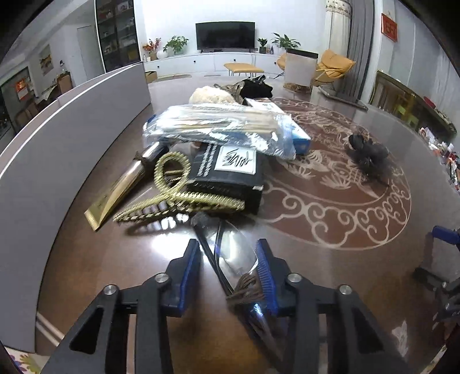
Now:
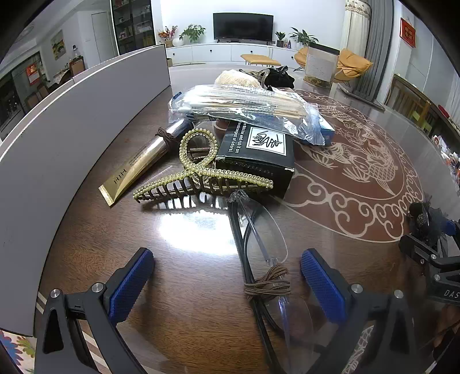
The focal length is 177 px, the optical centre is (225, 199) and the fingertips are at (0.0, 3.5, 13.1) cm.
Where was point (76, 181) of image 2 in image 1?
[63, 207]
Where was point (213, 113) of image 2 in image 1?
[184, 135]
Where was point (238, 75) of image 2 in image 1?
[210, 92]
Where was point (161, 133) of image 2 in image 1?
[138, 157]
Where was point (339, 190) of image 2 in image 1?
[317, 200]
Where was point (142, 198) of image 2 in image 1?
[123, 221]
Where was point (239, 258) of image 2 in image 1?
[215, 274]
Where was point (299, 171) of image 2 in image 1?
[273, 185]
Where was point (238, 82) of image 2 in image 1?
[210, 99]
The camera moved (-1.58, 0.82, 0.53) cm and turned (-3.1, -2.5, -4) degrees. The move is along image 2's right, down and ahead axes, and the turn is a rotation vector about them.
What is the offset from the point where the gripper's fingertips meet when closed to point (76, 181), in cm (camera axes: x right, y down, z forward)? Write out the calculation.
Match in image 1: (63, 207)
Lens distortion: too large to triangulate
Depth by eye ≈ 14.7 cm
Right of the camera ≈ -16.7 cm
Down from the camera ≈ -2.0 cm
From the fingertips = (right, down, depth) - fingertips = (-16.7, -2.0, 14.7) - (0.0, 3.5, 13.1) = (-16.7, -5.5, 1.6) cm
If I closed now, would that point be between the fingertips? no
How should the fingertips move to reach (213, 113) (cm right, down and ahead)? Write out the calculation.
Match in image 1: (184, 135)
Lens distortion: too large to triangulate
Depth by eye ≈ 14.2 cm
Right of the camera ≈ -1.0 cm
Down from the camera ≈ -7.5 cm
From the fingertips = (right, down, depth) - fingertips = (-1.0, -7.5, 14.2) - (0.0, 3.5, 13.1) = (-1.0, -11.0, 1.1) cm
If I closed now, would that point be between the fingertips? no
